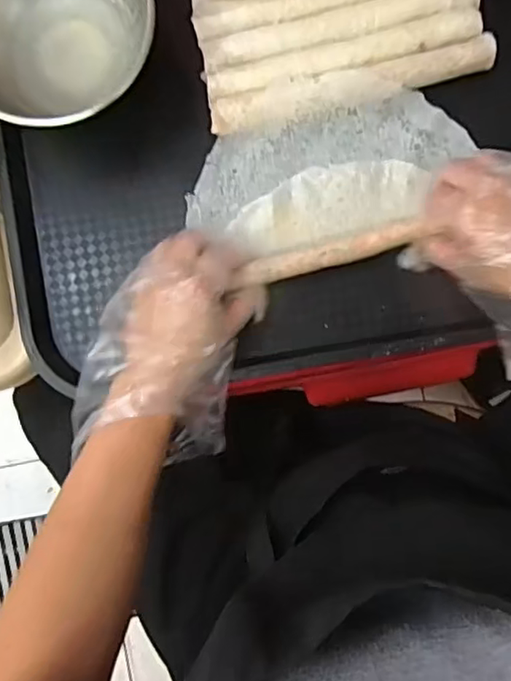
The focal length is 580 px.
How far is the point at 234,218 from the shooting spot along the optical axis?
1.545 ft

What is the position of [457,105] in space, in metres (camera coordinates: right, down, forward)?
(0.159, -0.183, 0.461)

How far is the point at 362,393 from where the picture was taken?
21.86 inches

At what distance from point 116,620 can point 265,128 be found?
36.4 centimetres

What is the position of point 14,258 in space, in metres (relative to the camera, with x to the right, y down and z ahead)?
(-0.189, -0.063, 0.477)

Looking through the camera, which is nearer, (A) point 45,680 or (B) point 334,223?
(A) point 45,680

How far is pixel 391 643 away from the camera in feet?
0.72

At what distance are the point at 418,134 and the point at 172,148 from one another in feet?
0.64

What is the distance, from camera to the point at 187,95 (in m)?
0.47

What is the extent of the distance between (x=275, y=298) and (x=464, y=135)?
0.19 meters

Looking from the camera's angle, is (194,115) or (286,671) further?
(194,115)

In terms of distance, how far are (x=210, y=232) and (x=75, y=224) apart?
11.1 cm

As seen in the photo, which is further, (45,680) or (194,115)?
(194,115)

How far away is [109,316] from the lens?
1.397 ft

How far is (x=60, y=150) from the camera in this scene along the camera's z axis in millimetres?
488

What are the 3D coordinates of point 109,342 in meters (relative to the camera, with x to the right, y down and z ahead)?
(-0.102, 0.002, 0.418)

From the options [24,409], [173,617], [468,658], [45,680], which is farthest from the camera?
[24,409]

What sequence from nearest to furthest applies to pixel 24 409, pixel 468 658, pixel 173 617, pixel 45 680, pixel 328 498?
pixel 468 658
pixel 45 680
pixel 328 498
pixel 173 617
pixel 24 409

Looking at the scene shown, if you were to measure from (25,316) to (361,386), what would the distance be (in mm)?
302

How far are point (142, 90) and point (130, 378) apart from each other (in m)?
0.23

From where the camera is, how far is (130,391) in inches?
15.29

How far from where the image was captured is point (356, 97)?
450 millimetres

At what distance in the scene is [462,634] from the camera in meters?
0.21
